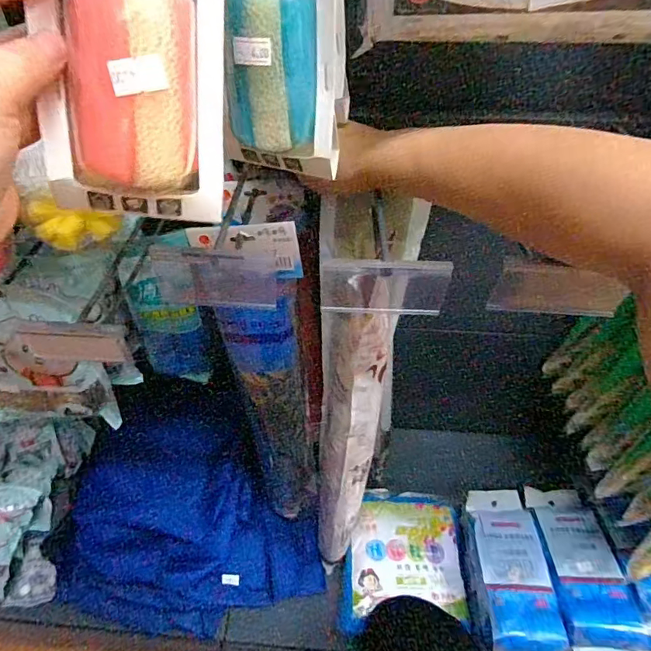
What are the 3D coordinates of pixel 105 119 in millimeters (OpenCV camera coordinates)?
(-94, -88, 200)

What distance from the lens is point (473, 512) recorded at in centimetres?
71.7

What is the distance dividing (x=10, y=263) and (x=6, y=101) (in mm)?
371

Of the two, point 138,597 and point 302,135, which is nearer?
point 302,135

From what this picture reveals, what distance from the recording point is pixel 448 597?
681mm

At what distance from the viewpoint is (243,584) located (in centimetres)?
70.0

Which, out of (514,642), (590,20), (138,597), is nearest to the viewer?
(590,20)

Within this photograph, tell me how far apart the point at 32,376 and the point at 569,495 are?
772 millimetres

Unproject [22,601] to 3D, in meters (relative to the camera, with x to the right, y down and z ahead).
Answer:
(-0.455, 0.415, 0.678)

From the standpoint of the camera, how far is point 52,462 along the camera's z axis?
2.680ft

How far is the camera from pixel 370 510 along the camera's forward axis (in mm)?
759

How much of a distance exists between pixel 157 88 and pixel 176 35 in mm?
23

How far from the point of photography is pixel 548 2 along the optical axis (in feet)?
0.869

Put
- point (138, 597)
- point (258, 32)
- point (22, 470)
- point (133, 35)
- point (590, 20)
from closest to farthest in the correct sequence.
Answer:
point (133, 35) → point (258, 32) → point (590, 20) → point (138, 597) → point (22, 470)

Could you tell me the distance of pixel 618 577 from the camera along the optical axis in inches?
24.98

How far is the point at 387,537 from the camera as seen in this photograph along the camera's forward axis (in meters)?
0.730

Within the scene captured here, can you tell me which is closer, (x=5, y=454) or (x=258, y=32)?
(x=258, y=32)

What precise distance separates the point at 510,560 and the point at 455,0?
0.664 m

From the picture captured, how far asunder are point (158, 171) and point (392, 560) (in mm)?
673

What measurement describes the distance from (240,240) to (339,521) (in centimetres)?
42.5

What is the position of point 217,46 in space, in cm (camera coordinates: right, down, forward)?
(-4.9, -12.6, 21.7)

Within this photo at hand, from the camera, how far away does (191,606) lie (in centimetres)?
68.4

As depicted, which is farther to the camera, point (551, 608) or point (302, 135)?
point (551, 608)
